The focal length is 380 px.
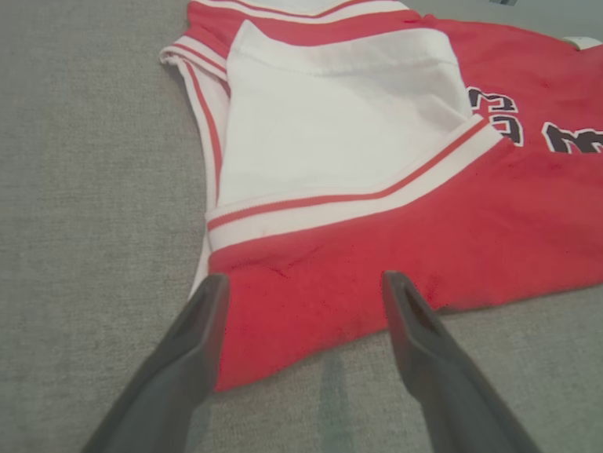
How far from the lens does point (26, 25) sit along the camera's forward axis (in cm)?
21.2

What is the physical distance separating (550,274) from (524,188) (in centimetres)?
4.7

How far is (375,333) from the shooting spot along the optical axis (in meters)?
0.154

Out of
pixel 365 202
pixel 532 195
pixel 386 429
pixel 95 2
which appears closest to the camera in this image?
pixel 386 429

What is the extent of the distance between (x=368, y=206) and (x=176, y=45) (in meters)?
0.134

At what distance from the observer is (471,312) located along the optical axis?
171 mm

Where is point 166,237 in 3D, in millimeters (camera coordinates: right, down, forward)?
(-53, 4, 154)

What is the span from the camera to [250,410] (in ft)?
0.422

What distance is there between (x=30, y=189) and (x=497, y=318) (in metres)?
0.205

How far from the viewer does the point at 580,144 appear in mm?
248

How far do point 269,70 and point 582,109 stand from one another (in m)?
0.235

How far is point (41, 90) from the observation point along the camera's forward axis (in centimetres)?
18.4

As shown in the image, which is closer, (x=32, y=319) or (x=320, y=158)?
(x=32, y=319)

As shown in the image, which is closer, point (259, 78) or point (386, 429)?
point (386, 429)

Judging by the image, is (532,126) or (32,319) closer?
(32,319)

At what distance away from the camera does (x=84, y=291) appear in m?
0.136

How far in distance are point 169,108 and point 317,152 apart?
0.075 meters

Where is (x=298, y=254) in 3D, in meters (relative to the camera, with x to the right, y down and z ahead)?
(-0.001, 0.011, 0.148)

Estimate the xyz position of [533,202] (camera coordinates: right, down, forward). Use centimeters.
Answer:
(11.9, -1.3, 19.6)

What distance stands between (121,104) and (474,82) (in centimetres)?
22.2

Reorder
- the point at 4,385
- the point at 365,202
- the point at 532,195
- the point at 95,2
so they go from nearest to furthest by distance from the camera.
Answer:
1. the point at 4,385
2. the point at 365,202
3. the point at 532,195
4. the point at 95,2

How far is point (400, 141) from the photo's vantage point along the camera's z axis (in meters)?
0.202

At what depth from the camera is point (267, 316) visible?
5.28 inches
